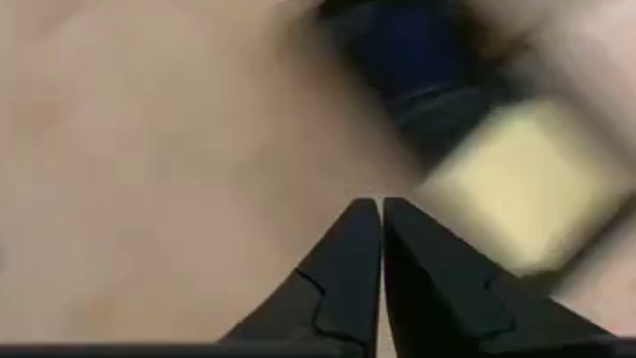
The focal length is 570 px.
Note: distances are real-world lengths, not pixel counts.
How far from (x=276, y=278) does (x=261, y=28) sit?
0.150m

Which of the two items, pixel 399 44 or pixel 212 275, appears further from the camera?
pixel 399 44

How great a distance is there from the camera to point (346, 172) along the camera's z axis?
1.083 ft

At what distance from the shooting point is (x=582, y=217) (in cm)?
33.2

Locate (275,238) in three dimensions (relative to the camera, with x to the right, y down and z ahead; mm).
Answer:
(-23, 32, 316)

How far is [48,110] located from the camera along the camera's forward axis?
0.317 meters

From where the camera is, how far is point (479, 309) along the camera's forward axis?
65 mm

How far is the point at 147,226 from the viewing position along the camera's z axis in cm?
30.9

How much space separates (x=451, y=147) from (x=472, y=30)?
0.250ft

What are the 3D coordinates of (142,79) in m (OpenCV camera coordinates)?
(-0.101, -0.058, 0.328)

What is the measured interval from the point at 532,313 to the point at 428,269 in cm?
1.5

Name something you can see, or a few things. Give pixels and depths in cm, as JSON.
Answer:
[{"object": "organizer", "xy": [418, 48], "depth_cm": 33.4}]

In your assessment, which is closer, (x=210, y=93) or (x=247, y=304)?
(x=247, y=304)

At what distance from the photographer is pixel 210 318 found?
0.302 metres

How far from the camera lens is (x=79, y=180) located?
310mm

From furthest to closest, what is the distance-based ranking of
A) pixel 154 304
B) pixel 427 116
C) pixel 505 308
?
1. pixel 427 116
2. pixel 154 304
3. pixel 505 308

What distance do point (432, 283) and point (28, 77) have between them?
1.026 ft

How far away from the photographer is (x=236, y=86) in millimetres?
335
